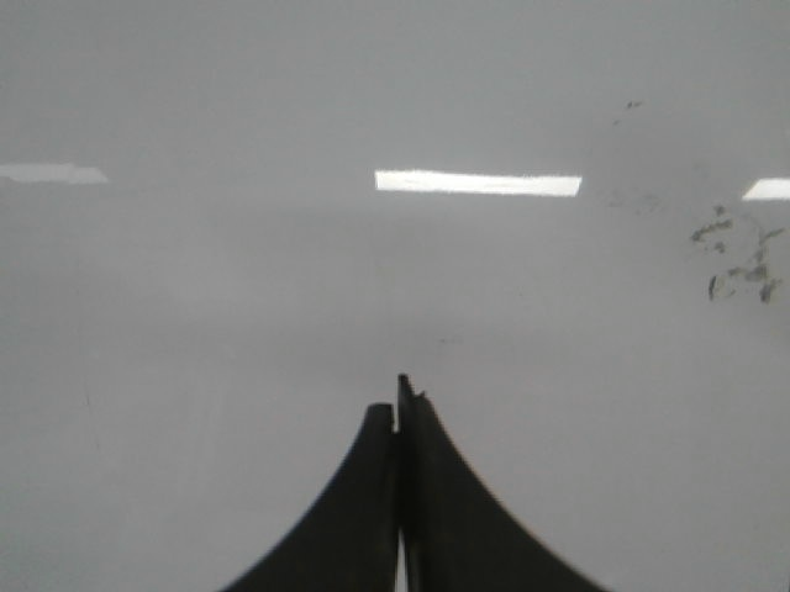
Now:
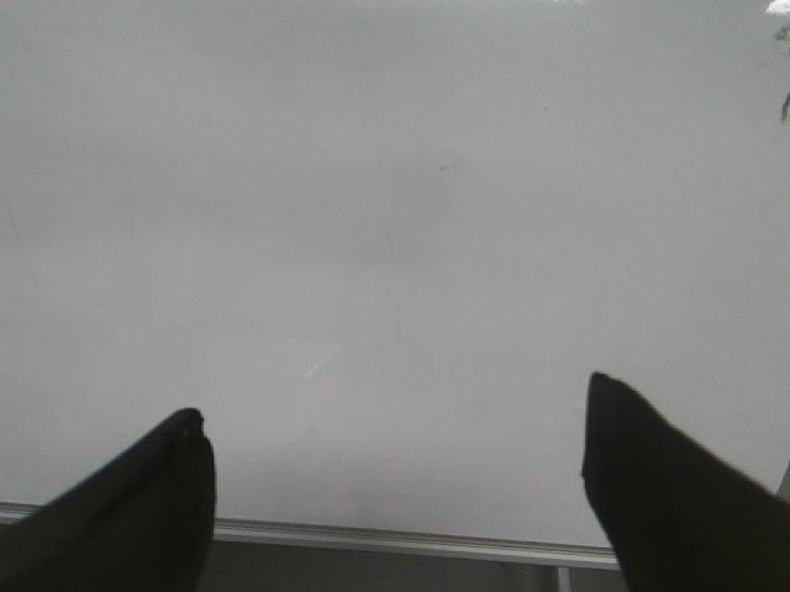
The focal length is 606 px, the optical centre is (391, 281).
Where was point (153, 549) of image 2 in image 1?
on the gripper
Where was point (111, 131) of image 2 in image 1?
[178, 319]
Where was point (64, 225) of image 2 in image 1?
[129, 396]
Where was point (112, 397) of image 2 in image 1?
[149, 557]
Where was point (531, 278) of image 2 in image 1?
[522, 434]
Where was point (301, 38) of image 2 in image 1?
[330, 248]
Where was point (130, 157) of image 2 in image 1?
[190, 339]
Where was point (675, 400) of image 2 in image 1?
[666, 549]
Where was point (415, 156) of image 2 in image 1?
[419, 332]
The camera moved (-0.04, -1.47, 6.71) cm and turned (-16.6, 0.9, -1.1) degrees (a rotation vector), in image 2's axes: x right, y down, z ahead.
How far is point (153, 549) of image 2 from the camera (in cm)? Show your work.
In image 1: it moves with the camera, so can't triangulate
Depth ≈ 8.9 cm
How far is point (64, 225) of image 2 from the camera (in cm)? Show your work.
In image 1: (129, 396)
Lens distortion: small
With the camera's turn undone = (129, 396) rotated by (16.6, -0.9, 1.1) degrees = (120, 214)
Parallax in x = 120 - 64 = 56 px
Pixels from centre = 120 - 391 = -271 px
Depth = (focal length · move right - pixels from centre · move ahead) / parallax = (606 · (-0.04) - (-271) · 6.71) / 56 = (-24.24 - (-1818.41)) / 56 = 1794.17 / 56 = 32.0 cm
